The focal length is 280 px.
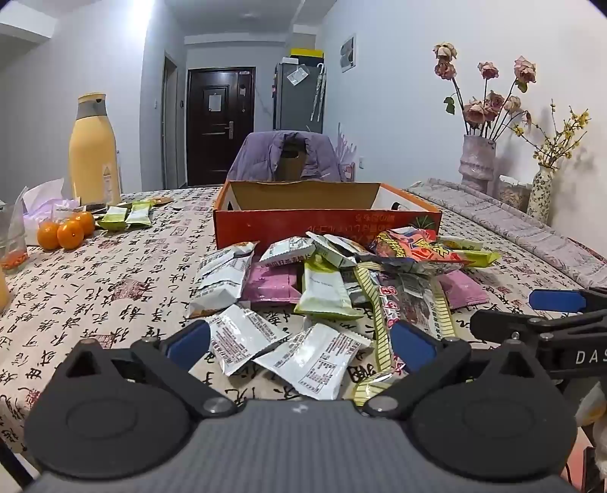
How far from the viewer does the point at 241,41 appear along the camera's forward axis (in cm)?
363.4

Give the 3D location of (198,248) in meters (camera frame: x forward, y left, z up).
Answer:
(0.395, 0.149, 0.006)

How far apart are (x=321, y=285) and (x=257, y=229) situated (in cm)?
13.0

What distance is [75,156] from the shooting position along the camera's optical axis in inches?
19.27

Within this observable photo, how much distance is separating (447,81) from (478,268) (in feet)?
3.70

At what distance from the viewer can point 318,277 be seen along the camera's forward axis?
10.66 inches

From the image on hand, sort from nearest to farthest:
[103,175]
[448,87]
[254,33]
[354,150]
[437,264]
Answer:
[437,264] → [103,175] → [448,87] → [354,150] → [254,33]

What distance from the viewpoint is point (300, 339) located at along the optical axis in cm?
21.0

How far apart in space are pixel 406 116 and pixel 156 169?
110.75 inches

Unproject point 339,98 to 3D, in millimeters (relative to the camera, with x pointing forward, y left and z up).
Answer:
(2434, -366, 1494)

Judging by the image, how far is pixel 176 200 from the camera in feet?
2.19

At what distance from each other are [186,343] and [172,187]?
164.62 inches

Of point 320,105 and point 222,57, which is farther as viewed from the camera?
point 222,57

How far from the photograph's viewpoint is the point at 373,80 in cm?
172.9

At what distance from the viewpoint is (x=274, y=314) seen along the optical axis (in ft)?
0.86

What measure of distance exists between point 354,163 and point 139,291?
220.6 centimetres

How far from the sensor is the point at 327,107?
283.5cm

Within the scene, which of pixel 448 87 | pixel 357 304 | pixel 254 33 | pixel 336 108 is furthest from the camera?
pixel 254 33

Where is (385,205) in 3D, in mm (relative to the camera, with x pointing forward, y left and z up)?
(549, -168, 96)

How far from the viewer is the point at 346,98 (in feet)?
7.48

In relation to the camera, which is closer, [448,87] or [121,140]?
[448,87]

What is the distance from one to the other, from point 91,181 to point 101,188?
0.106 ft

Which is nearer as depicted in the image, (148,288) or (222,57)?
(148,288)
